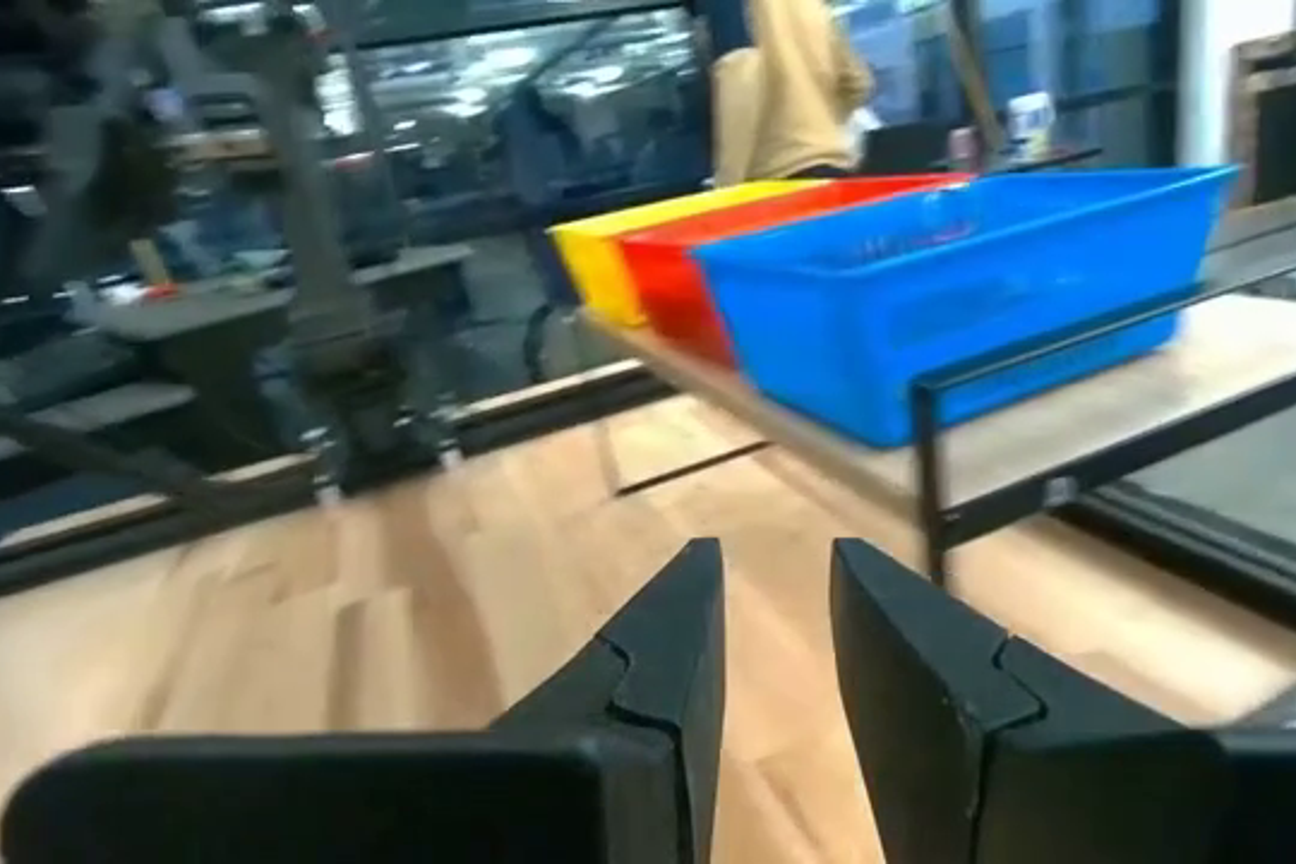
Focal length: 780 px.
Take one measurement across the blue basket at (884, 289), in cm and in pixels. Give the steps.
True size ≈ 15.5 cm
Opposite edges: (741, 360), (1204, 244)
Size in the image = √((1204 − 741)² + (360 − 244)²) = 477 px
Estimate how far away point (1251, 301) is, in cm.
29.1
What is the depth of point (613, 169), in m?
3.57
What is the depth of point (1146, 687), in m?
0.32
